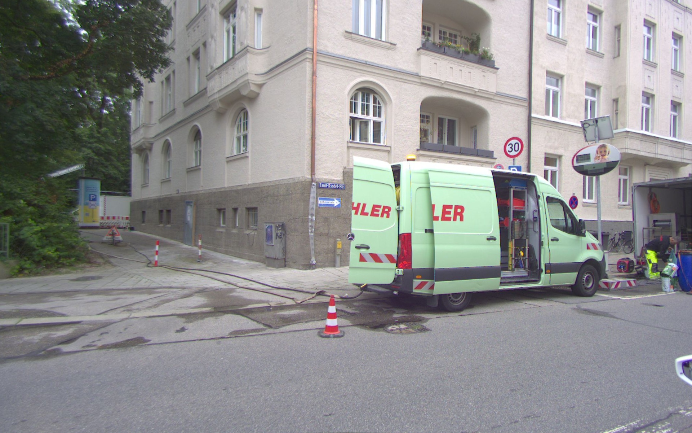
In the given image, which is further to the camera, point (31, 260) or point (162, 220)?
point (162, 220)

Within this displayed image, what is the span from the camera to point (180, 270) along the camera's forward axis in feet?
36.3

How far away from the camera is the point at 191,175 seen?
18376mm

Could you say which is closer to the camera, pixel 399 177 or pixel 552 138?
pixel 399 177

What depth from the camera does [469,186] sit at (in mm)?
6453

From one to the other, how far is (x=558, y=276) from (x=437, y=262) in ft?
11.0

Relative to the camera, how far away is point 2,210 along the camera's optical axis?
475 inches

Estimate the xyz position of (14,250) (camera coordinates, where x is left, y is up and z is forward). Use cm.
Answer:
(1069, -96, 1135)

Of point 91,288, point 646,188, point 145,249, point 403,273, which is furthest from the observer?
point 145,249

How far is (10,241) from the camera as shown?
11134mm

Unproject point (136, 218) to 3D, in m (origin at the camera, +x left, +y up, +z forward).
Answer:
(15.93, 0.06, 26.59)

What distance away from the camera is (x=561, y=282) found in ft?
25.0

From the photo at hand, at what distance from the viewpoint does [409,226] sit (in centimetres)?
596

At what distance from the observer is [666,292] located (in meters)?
7.94

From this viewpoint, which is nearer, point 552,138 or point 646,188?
point 646,188

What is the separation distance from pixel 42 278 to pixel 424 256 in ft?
34.2

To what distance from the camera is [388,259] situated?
5877 millimetres

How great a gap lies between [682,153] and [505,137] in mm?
17430

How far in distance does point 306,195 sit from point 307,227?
97cm

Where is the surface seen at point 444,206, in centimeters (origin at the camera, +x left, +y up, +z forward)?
(-165, 21, 612)

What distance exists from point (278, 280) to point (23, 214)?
29.2ft

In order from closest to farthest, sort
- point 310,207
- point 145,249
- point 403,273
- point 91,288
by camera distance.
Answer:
point 403,273 < point 91,288 < point 310,207 < point 145,249

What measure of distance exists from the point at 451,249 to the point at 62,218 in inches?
515
